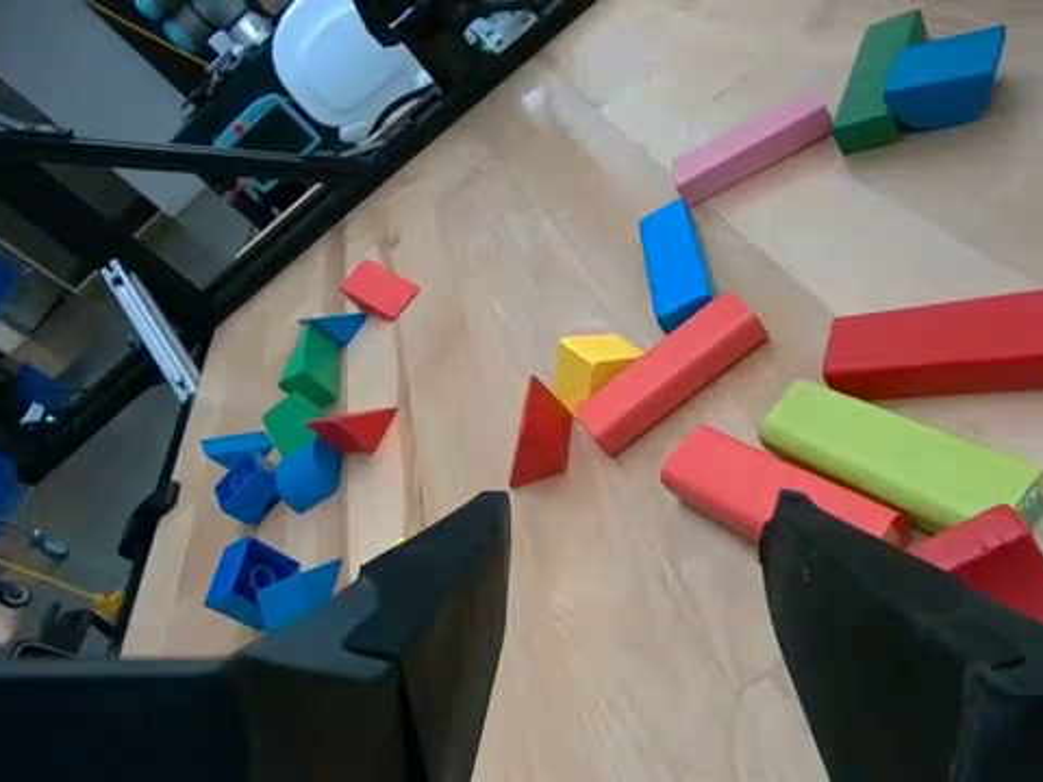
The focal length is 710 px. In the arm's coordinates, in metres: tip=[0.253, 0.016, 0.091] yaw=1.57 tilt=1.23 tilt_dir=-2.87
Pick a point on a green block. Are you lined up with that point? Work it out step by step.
Green block: pixel (933, 474)
Going straight down, the gripper lands at: (882, 719)
Gap right in the image: about 0.033 m
Gap up in the image: about 0.053 m
Image right, in the arm's axes = (cos(yaw), sin(yaw)) = (cos(1.57), sin(1.57)) = (0.001, 1.000)
Image up, in the arm's axes = (-sin(yaw), cos(yaw)) = (-1.000, 0.001)
Move = gap right * image right + gap up * image up = 0.033 * (0.001, 1.000) + 0.053 * (-1.000, 0.001) = (-0.053, 0.033) m
New position = tip + move = (0.253, 0.016) + (-0.053, 0.033) = (0.200, 0.049) m
Distance to move = sqrt((-0.053)^2 + 0.033^2) = 0.062 m
Lined up (within 0.02 m)? 0.062 >= 0.02, so no
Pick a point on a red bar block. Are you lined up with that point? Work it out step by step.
Red bar block: pixel (1020, 339)
Going straight down, the gripper lands at: (882, 719)
Gap right in the image: about 0.067 m
Gap up in the image: about 0.084 m
Image right, in the arm's axes = (cos(yaw), sin(yaw)) = (cos(1.57), sin(1.57)) = (0.001, 1.000)
Image up, in the arm's axes = (-sin(yaw), cos(yaw)) = (-1.000, 0.001)
Move = gap right * image right + gap up * image up = 0.067 * (0.001, 1.000) + 0.084 * (-1.000, 0.001) = (-0.084, 0.067) m
New position = tip + move = (0.253, 0.016) + (-0.084, 0.067) = (0.169, 0.083) m
Distance to move = sqrt((-0.084)^2 + 0.067^2) = 0.107 m
Lined up (within 0.02 m)? 0.107 >= 0.02, so no
